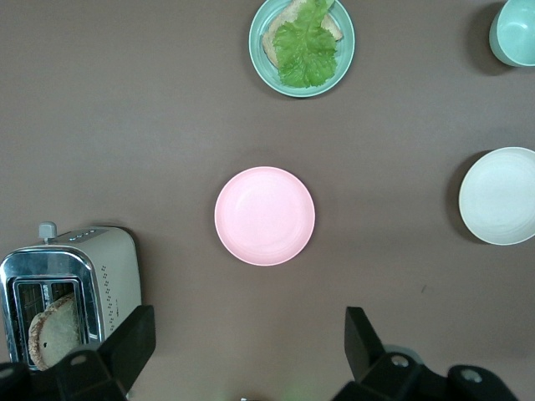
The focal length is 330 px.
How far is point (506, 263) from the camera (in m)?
0.686
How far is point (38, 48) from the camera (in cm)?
62.2
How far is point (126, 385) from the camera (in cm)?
12.0
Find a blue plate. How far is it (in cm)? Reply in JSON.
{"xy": [348, 43], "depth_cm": 61.1}
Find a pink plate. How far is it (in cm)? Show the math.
Position in the image: (264, 206)
Edges: (215, 215), (314, 215)
Size in pixels = 314 − 215 = 99 px
Real size ≈ 19.9 cm
Depth = focal length × real size / size in pixels = 330 × 19.9 / 99 = 66.3 cm
